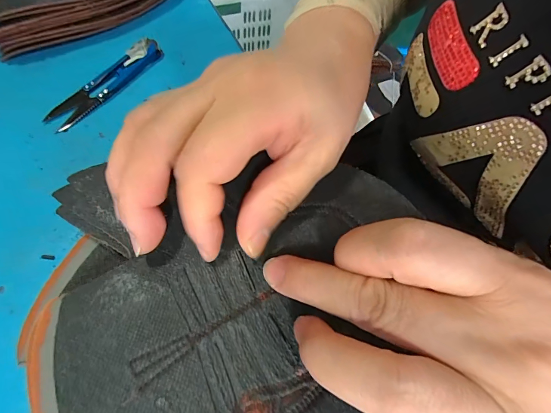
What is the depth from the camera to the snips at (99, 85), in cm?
25.5
